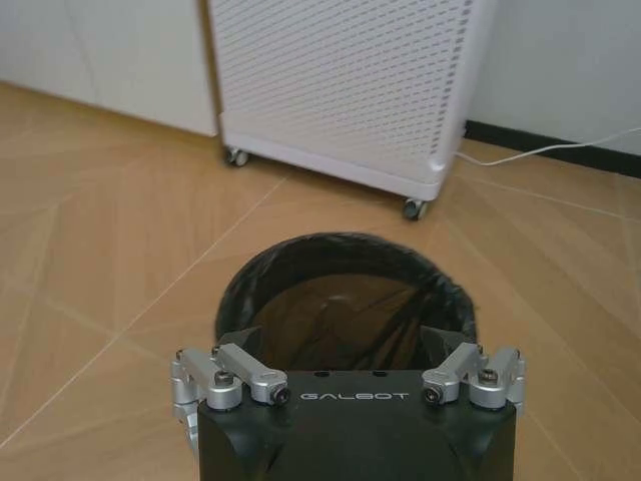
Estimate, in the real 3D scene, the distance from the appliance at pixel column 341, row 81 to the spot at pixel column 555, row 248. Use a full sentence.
The 3D distance between the appliance at pixel column 341, row 81 and the spot at pixel column 555, row 248 comes to 57.6 cm.
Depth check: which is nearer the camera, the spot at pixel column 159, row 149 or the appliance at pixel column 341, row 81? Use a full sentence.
Of the two, the spot at pixel column 159, row 149 and the appliance at pixel column 341, row 81, the one nearest the camera is the appliance at pixel column 341, row 81.
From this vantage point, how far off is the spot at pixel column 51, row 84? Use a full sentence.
The spot at pixel column 51, row 84 sits 115.8 cm from the camera.
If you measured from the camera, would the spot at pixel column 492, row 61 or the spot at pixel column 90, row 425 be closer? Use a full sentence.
Between the spot at pixel column 492, row 61 and the spot at pixel column 90, row 425, the one closer to the camera is the spot at pixel column 90, row 425.
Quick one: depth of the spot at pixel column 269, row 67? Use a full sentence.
Relative to the camera, the spot at pixel column 269, row 67 sits at a depth of 84.0 cm.
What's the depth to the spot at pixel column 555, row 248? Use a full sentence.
Looking through the camera, the spot at pixel column 555, row 248 is about 84.9 cm away.
